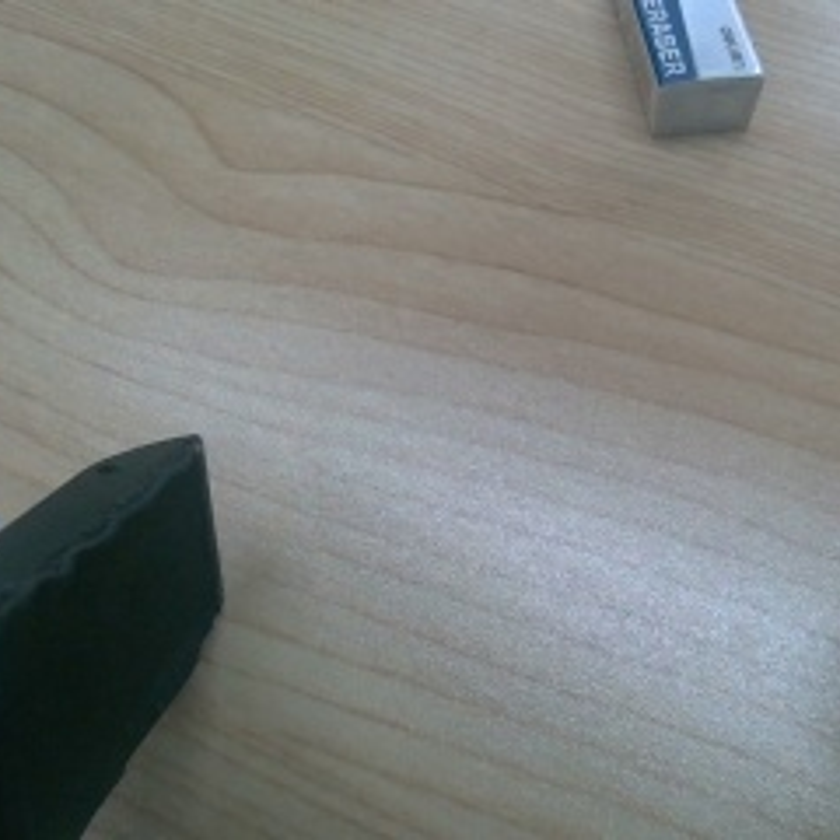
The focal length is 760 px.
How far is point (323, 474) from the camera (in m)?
0.105
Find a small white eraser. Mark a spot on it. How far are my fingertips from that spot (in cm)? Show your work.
Where the fingertips would meet: at (580, 463), depth ≈ 11.2 cm
Small white eraser: at (687, 43), depth ≈ 12.7 cm
Ahead = object depth - fingertip depth = 12.7 - 11.2 = 1.5 cm
Right of the fingertips ≈ 1.9 cm
Down from the fingertips ≈ -6.9 cm
Distance = √(ahead² + right² + down²) = √(1.5² + 1.9² + (-6.9)²) = 7.3 cm
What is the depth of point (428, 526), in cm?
10.2
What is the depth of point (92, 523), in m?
0.064
